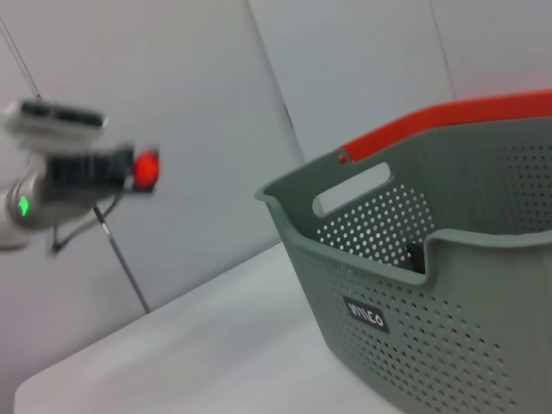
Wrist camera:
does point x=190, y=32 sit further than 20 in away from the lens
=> Yes
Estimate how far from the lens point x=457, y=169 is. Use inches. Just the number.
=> 24.5
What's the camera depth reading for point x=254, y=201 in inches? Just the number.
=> 38.2
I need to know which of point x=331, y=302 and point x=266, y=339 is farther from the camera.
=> point x=266, y=339
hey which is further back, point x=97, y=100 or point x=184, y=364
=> point x=97, y=100
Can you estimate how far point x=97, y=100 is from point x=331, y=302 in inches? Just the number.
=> 21.7
